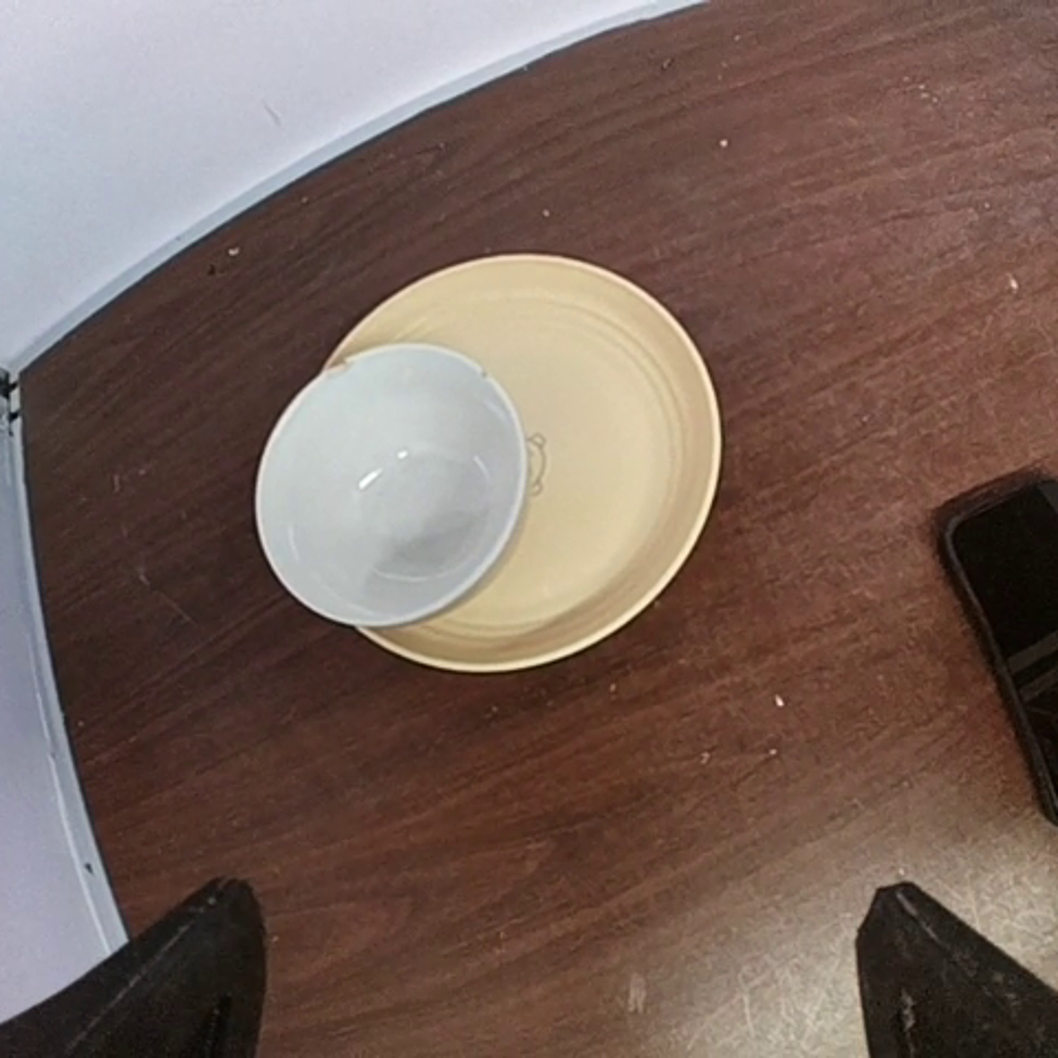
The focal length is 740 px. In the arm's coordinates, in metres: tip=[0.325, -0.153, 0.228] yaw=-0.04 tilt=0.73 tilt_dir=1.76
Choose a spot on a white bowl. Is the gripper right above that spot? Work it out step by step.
White bowl: pixel (393, 486)
Where the gripper would land: (663, 817)
Offset right in the image ≈ -0.121 m
Offset up in the image ≈ 0.147 m
Image right, in the arm's axes = (cos(yaw), sin(yaw)) = (cos(-0.04), sin(-0.04)) = (0.999, -0.040)
Image up, in the arm's axes = (-sin(yaw), cos(yaw)) = (0.040, 0.999)
Move = offset right × image right + offset up × image up = -0.121 × (0.999, -0.040) + 0.147 × (0.040, 0.999) = (-0.115, 0.152) m
Goal = tip + move = (0.325, -0.153) + (-0.115, 0.152) = (0.210, -0.001) m
Length of the move = √((-0.115)² + 0.152²) = 0.191 m
Lined up (within 0.02 m)? 0.191 ≥ 0.02, so no
